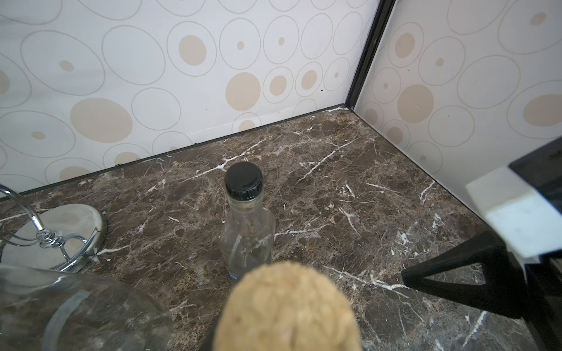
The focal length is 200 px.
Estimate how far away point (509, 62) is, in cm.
40.4
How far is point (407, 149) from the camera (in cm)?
64.5
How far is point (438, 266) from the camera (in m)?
0.165
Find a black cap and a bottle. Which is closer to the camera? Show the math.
Black cap: at (243, 178), depth ≈ 14.5 cm
Bottle: at (248, 230), depth ≈ 18.0 cm
Comparison: 14.5 < 18.0
Answer: black cap
